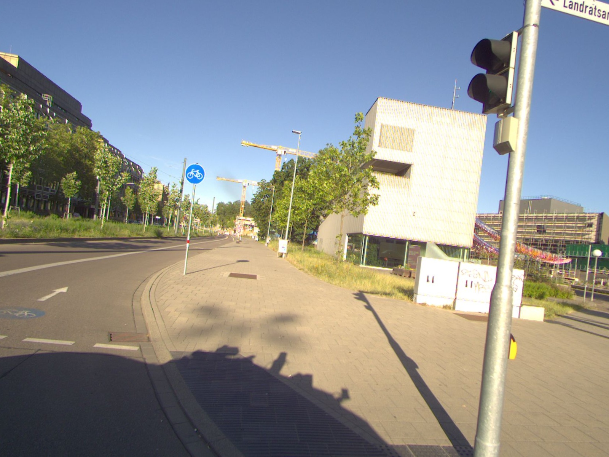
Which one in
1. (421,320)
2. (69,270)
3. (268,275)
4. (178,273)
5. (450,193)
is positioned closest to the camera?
(421,320)

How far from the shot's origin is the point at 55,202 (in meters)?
73.3

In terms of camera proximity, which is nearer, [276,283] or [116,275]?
[116,275]

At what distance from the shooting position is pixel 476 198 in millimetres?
31133

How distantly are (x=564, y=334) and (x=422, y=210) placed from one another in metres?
22.4

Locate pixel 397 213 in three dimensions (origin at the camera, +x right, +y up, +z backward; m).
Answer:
(7.70, 1.15, -30.68)

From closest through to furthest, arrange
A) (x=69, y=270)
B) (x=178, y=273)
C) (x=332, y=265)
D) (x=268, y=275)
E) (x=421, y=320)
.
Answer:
1. (x=421, y=320)
2. (x=69, y=270)
3. (x=178, y=273)
4. (x=268, y=275)
5. (x=332, y=265)

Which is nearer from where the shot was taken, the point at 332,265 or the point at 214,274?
the point at 214,274

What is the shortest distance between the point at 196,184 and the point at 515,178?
9.93 m

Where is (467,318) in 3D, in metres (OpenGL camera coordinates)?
(4.33, -2.29, -9.72)

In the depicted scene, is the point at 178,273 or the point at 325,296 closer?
the point at 325,296

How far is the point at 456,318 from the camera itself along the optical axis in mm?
9397

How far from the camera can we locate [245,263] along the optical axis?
18501 millimetres

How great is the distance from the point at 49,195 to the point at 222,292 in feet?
289

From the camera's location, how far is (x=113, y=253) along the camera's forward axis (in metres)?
16.6

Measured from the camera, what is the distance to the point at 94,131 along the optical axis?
245ft

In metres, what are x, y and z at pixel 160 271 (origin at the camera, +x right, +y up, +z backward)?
(-4.71, -1.37, -12.52)

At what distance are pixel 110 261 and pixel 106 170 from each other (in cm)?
1528

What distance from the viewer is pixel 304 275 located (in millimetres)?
15056

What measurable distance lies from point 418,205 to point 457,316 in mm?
22110

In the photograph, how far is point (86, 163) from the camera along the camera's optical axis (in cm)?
7074

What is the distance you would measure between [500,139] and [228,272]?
38.2 feet

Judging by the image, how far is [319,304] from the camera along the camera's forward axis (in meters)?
8.85
